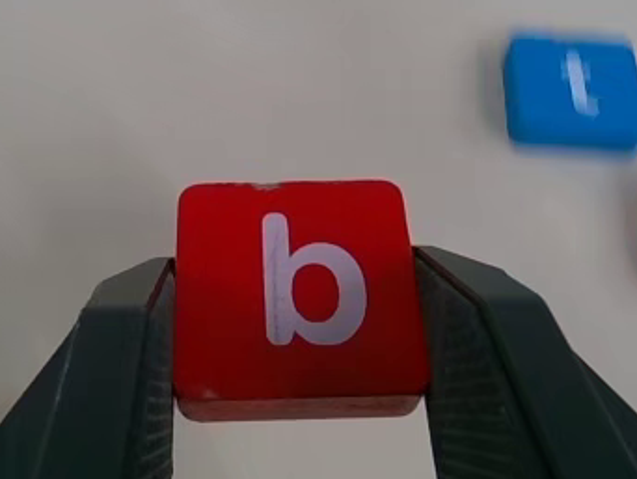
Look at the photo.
Q: In this picture, how far from the camera is the point at [494, 27]?
A: 204 mm
Q: Compare the point at [351, 176] with the point at [261, 319]: which one is closer to the camera?
A: the point at [261, 319]
Q: What's the length of the vector from the point at [341, 351] to the point at [300, 235]?
A: 18 mm
